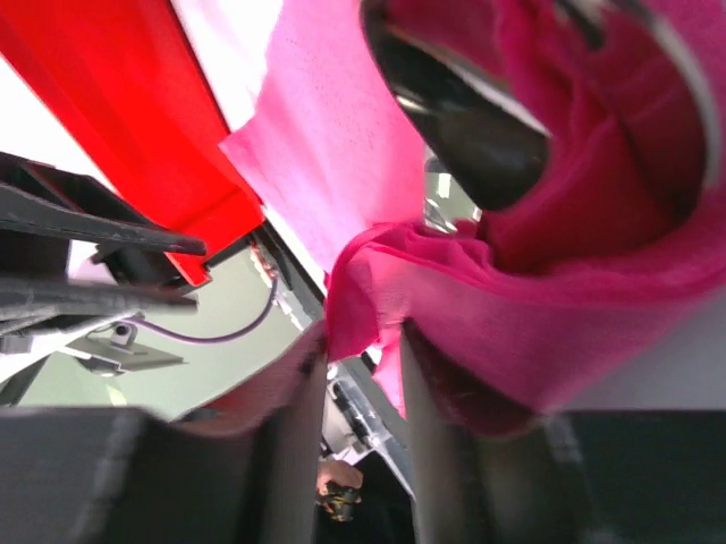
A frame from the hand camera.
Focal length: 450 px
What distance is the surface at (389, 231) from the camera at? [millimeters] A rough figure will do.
The depth is 119mm.
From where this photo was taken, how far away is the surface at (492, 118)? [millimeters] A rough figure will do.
It's 70mm away.
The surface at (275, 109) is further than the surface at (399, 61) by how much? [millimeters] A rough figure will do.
Something like 77mm.
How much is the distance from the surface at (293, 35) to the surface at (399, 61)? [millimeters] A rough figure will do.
About 47mm.
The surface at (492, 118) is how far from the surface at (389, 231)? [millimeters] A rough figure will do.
Straight line: 52mm.
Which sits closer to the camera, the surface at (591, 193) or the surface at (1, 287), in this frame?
Looks like the surface at (591, 193).
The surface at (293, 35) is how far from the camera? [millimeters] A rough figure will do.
The depth is 110mm.
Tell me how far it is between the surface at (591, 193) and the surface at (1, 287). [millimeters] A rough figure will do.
It's about 171mm.
